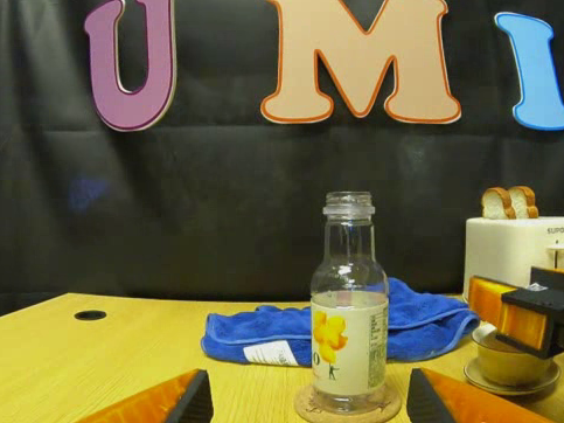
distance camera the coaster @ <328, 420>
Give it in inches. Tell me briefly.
Measured from the camera, the coaster @ <328, 420> is 10.2 inches away.
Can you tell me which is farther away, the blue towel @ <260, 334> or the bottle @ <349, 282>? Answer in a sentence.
Between the bottle @ <349, 282> and the blue towel @ <260, 334>, the one that lies farther from the camera is the blue towel.
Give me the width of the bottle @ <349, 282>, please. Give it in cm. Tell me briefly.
The bottle @ <349, 282> is approximately 5.5 centimeters in width.
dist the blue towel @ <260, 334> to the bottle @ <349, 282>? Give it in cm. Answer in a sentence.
The Euclidean distance from the blue towel @ <260, 334> to the bottle @ <349, 282> measures 21.5 centimeters.
